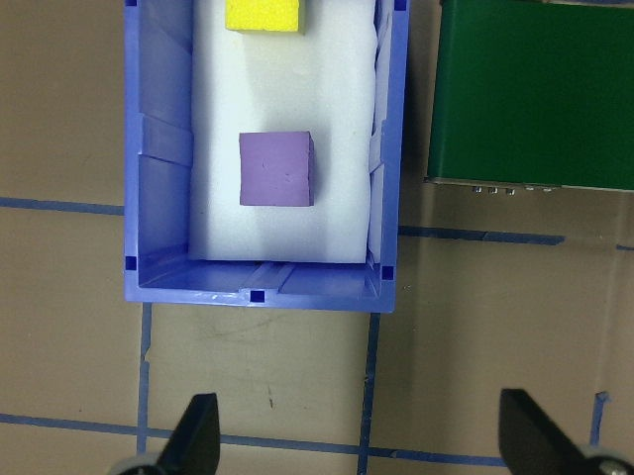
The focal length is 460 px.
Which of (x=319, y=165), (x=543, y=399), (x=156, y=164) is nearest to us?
(x=156, y=164)

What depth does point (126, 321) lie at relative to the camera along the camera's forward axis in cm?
48.5

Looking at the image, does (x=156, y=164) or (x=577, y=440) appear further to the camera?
(x=577, y=440)

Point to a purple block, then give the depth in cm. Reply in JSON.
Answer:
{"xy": [275, 168], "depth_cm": 37.1}

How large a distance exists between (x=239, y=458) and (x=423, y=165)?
0.365m

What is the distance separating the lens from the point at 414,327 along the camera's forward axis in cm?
47.0

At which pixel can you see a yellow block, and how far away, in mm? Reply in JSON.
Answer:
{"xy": [263, 15], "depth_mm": 359}

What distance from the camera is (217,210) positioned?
1.417ft

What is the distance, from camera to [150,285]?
0.346 m

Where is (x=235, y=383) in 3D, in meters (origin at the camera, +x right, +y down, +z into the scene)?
(-0.091, 0.154, 0.485)

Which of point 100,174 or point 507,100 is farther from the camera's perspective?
point 100,174

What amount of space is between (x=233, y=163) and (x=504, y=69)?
0.249 meters

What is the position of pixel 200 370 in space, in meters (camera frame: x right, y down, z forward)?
(-0.128, 0.141, 0.486)

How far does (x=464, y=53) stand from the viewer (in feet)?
1.243

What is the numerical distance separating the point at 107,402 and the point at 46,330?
4.01 inches

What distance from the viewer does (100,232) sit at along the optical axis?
47.8 cm

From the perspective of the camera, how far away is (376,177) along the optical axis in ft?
1.245

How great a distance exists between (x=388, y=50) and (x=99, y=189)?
0.325 m

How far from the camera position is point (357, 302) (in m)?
0.332
